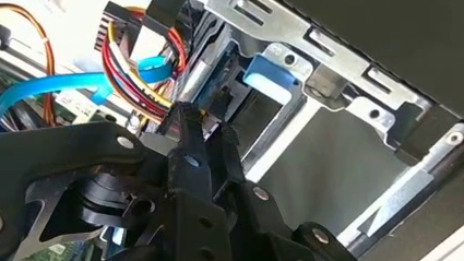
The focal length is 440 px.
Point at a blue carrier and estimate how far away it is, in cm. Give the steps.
Position in the image: (271, 69)
Edges: (247, 65), (293, 92)
Apparent span = √((293 − 247)² + (92 − 65)²) = 53 px
True span ≈ 1.8 cm
Depth = focal length × true span / apparent span = 440 × 1.8 / 53 = 14.9 cm
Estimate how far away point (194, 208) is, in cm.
9.4
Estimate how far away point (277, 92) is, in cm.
14.2
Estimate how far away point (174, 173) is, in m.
0.11
